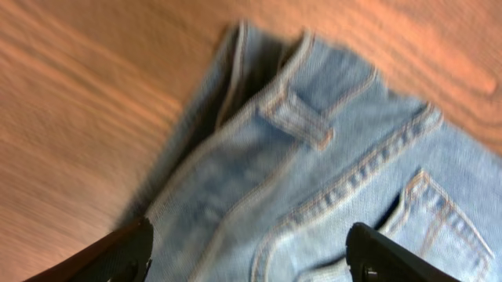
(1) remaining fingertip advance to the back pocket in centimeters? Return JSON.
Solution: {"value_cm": 4.3}
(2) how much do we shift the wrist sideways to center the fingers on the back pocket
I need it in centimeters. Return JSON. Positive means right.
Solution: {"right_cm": 10.6}
